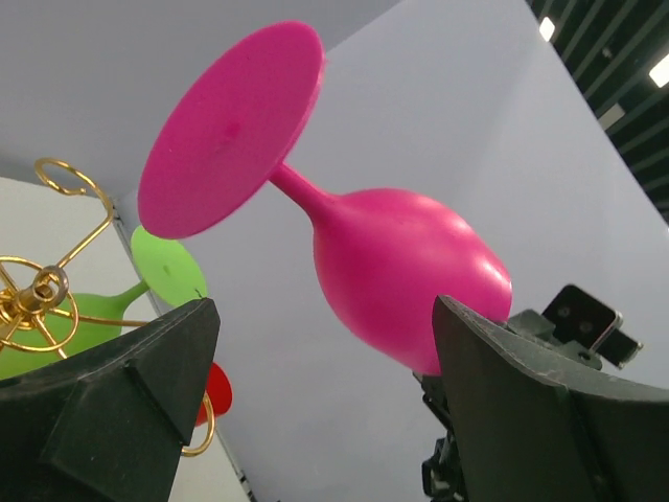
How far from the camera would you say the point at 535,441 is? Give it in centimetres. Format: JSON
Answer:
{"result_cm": 6.9}
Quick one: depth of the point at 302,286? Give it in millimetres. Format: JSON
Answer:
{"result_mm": 818}
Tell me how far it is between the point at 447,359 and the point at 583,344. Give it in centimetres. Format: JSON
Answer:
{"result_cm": 21.8}
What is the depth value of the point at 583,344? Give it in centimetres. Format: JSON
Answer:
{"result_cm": 28.8}
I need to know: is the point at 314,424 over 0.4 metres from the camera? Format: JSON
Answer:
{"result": true}
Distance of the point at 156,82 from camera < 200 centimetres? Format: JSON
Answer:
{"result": true}
